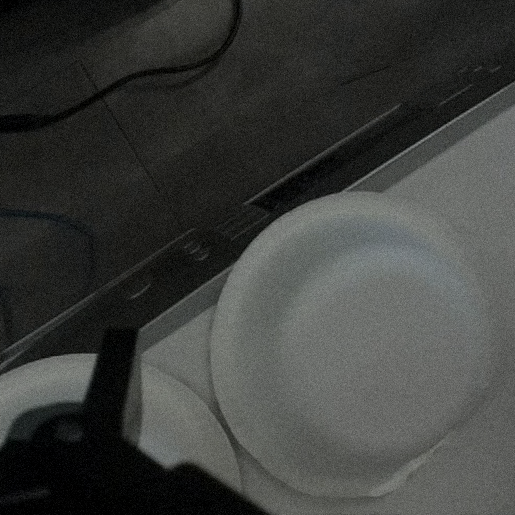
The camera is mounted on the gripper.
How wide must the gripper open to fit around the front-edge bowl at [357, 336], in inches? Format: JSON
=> {"estimate_in": 5.8}
